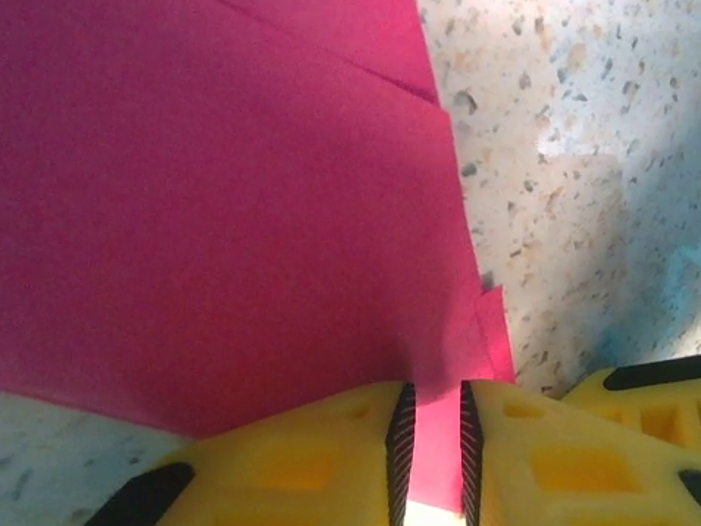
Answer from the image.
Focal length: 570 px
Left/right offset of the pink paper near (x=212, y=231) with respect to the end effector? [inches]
left 0.9 inches
